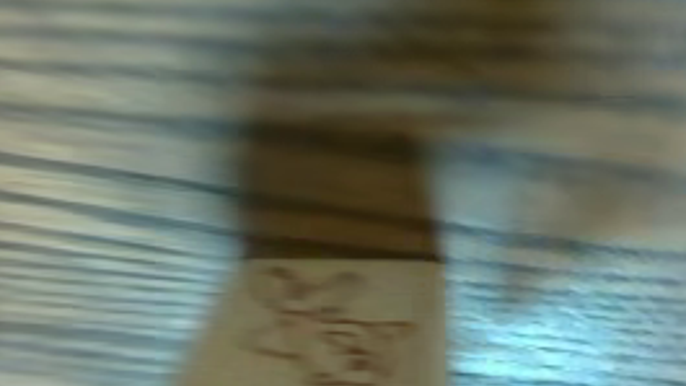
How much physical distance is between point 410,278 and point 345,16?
0.03 m

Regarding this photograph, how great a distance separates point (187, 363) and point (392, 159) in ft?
0.12

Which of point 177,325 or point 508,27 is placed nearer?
point 508,27

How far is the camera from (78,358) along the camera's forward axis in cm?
12.8

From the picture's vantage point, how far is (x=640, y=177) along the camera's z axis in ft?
0.34

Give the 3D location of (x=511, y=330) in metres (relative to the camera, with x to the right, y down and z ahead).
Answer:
(0.023, 0.019, 0.115)

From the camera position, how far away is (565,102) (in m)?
0.10

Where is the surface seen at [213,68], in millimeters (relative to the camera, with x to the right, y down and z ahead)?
(-16, -16, 105)

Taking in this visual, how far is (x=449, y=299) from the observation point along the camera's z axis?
0.11m

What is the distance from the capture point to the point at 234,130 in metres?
0.11

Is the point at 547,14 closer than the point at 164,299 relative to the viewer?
Yes

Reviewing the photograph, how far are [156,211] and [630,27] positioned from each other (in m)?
0.07

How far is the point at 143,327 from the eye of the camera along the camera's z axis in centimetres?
12.4

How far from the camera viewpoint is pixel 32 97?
0.363ft

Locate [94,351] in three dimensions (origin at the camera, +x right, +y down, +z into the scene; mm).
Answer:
(-38, 24, 127)

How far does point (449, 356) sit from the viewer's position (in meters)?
0.12

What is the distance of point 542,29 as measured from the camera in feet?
0.32

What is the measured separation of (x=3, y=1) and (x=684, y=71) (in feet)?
0.27

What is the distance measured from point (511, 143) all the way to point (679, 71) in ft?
0.07
